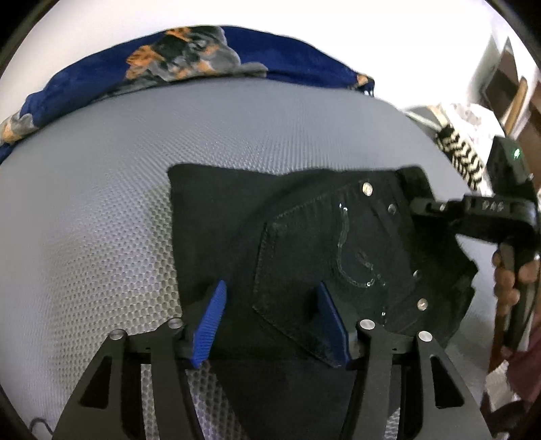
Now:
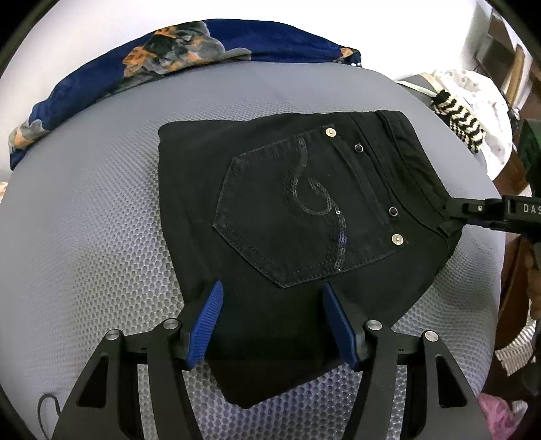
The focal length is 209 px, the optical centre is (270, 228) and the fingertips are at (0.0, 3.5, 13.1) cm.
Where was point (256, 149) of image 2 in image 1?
[293, 208]
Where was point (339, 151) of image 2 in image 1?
[377, 214]
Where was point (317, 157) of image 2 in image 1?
[357, 222]
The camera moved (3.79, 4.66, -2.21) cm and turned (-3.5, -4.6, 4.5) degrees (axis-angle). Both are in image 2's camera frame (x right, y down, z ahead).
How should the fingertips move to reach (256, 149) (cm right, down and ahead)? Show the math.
Same point in image 1: (293, 208)
Lens distortion: small
Without the rotation = (293, 208) rotated by (3.5, 4.6, -4.5) degrees = (308, 192)
Parallax in x = 308 - 256 = 52 px
Pixels from centre = 308 - 270 = 38 px
Depth = (focal length × move right - pixels from centre × move ahead) / parallax = (209 × 3.79 - 38 × (-2.21)) / 52 = (792.11 - (-83.98)) / 52 = 876.09 / 52 = 16.8 cm
Right of the camera ≈ -1.2 cm
Down from the camera ≈ -6.7 cm
Offset = (right, down, depth) - fingertips = (-1.2, -6.7, 16.8) - (0.0, 3.5, 13.1) = (-1.2, -10.2, 3.7) cm
Is that point where the fingertips would close? no
